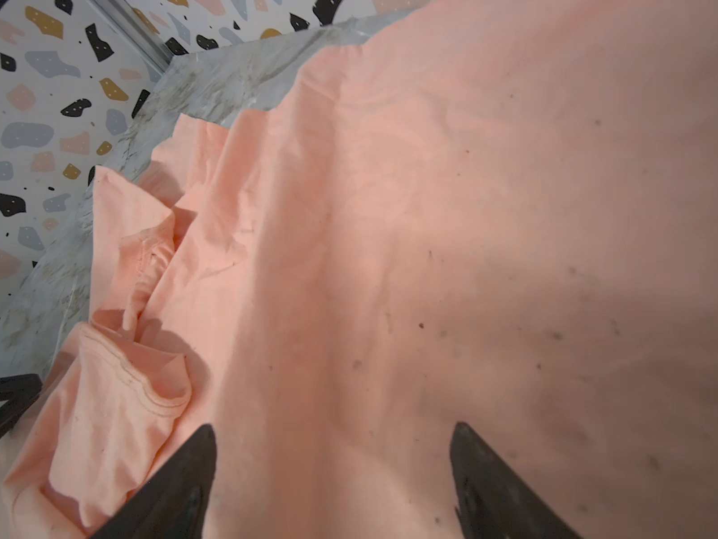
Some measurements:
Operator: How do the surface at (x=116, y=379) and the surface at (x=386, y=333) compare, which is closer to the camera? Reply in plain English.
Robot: Comparing the surface at (x=116, y=379) with the surface at (x=386, y=333), the nearer to the camera is the surface at (x=386, y=333).
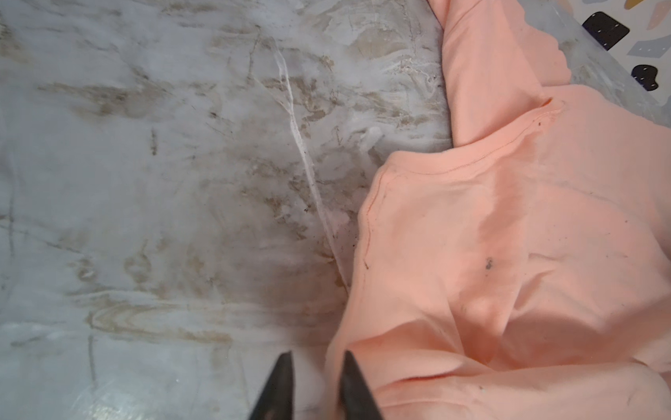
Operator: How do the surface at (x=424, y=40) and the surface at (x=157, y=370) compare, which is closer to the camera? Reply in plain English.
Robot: Comparing the surface at (x=424, y=40) with the surface at (x=157, y=370), the nearer to the camera is the surface at (x=157, y=370).
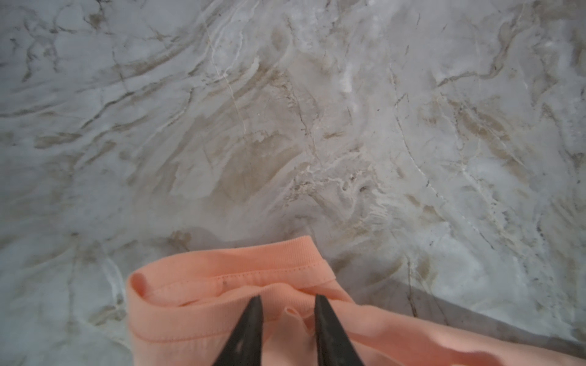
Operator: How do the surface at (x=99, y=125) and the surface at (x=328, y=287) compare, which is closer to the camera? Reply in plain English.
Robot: Comparing the surface at (x=99, y=125) with the surface at (x=328, y=287), the nearer to the camera is the surface at (x=328, y=287).
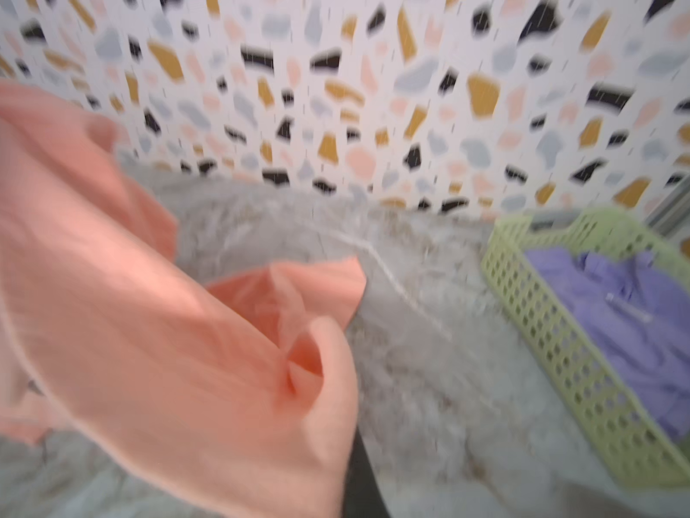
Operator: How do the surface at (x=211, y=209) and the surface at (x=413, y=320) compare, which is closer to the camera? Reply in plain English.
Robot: Comparing the surface at (x=211, y=209) with the surface at (x=413, y=320), the nearer to the camera is the surface at (x=413, y=320).
